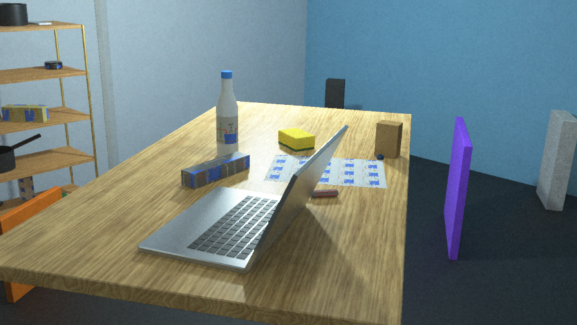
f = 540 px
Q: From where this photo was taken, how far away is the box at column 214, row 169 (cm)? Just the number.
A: 127
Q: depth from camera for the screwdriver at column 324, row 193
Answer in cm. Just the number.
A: 120
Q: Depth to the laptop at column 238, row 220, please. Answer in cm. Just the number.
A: 105
